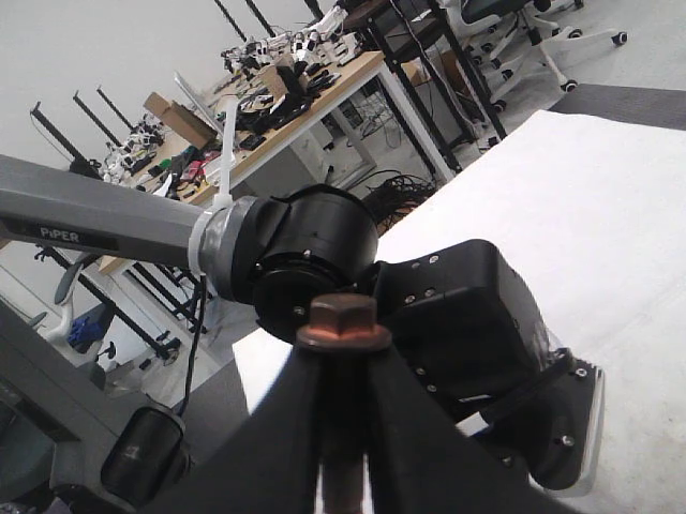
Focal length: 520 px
Operator: the camera and the bolt at (343, 323) less than 0.2 m apart? Return a boolean.
Robot: true
Operator: How far back from the lens is point (388, 150), in m? Number only.
Robot: 3.06
Operator: Which has more distance from the camera: point (199, 369) or point (105, 93)?
Robot: point (105, 93)
Operator: Which object lies further away from the lens, point (622, 69) or point (400, 382)?
Robot: point (622, 69)
Operator: Say whether point (270, 267) sits closer to the lens than point (157, 483) does. Return a boolean.
Robot: true
Operator: how far is point (622, 69) from the bolt at (343, 323) in real life
(Unit: m) Number only.
Robot: 2.51
